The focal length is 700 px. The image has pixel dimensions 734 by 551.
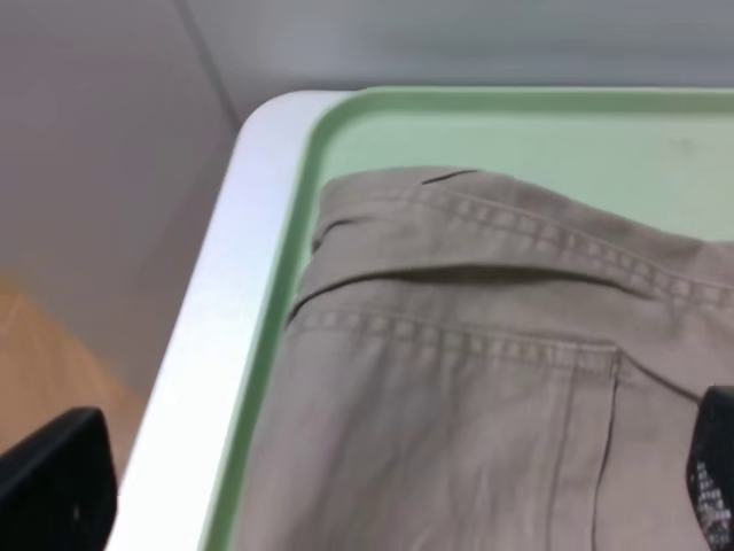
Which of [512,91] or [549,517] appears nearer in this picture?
[549,517]

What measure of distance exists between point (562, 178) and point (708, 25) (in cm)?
8.3

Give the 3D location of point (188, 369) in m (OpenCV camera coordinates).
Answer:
(-0.069, 0.038, 0.274)

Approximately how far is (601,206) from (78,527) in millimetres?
250

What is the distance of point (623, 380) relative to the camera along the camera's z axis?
0.217m

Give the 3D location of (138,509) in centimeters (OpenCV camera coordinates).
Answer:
(-7.9, 8.3, 24.7)

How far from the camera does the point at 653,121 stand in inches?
12.27

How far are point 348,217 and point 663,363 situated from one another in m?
0.109

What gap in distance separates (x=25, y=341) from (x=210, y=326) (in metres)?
0.944

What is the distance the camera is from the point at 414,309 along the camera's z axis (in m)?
0.217

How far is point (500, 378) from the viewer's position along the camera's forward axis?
0.216m

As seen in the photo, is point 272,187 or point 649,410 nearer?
point 649,410

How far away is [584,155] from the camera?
0.308 metres

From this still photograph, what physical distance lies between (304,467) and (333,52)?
8.38 inches

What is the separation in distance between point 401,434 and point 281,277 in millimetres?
106

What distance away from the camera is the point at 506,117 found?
32.1cm

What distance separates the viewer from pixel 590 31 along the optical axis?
300 millimetres

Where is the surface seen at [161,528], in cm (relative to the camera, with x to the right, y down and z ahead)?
(-7.0, 8.8, 24.3)

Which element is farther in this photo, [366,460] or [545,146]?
[545,146]

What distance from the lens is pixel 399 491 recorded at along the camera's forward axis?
19.7 centimetres

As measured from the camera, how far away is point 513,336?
0.221m
